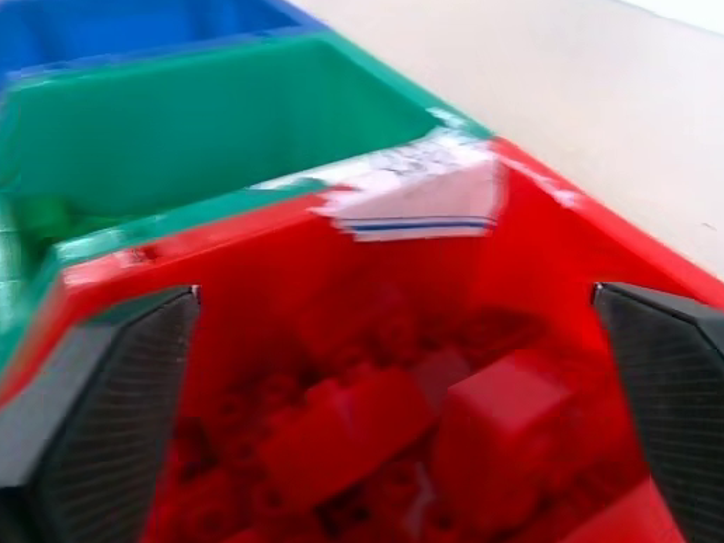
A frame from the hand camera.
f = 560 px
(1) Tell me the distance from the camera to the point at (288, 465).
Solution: Approx. 6 in
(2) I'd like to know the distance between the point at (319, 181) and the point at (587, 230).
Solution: Approx. 3 in
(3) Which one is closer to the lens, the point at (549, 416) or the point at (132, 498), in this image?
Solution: The point at (132, 498)
